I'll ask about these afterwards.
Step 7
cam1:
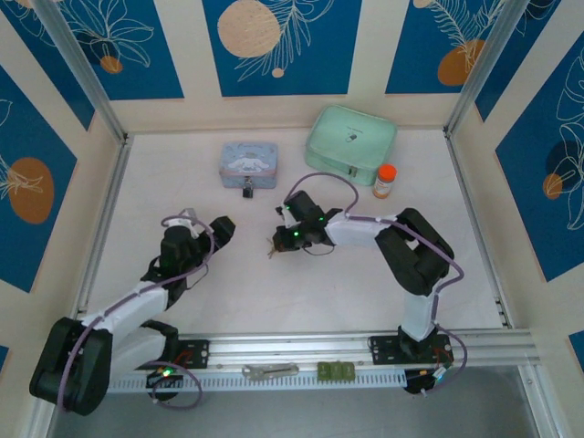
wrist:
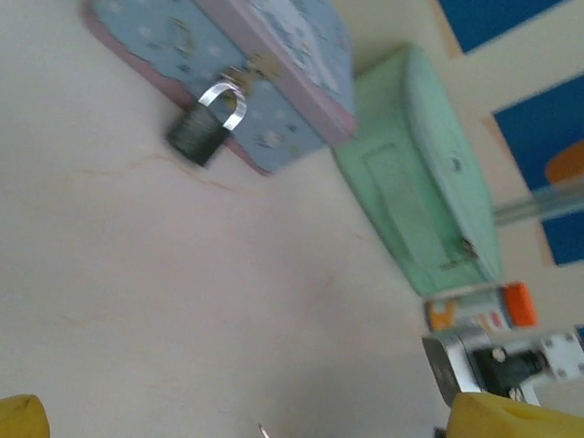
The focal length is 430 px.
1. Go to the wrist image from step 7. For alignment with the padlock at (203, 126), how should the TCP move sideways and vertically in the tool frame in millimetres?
25 mm to the left and 34 mm up.
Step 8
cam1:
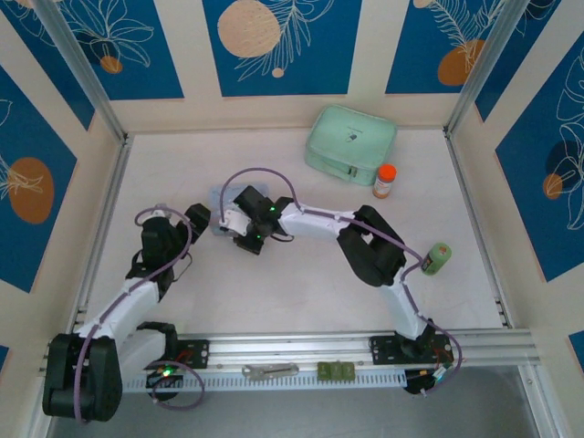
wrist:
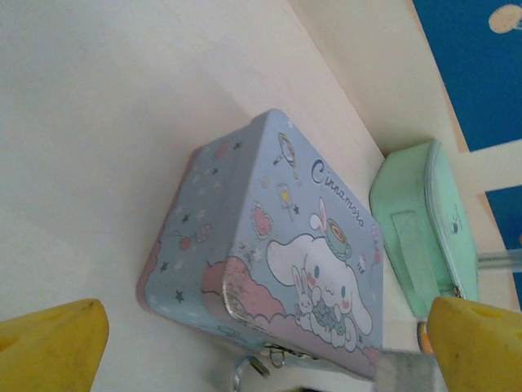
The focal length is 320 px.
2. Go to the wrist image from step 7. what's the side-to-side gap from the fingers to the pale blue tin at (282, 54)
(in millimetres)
21 mm to the right or so.
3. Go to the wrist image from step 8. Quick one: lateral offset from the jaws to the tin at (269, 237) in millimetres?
Something like 2 mm to the right.
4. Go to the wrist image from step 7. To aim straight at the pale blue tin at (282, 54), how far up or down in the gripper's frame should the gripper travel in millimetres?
72 mm up relative to the gripper axis.
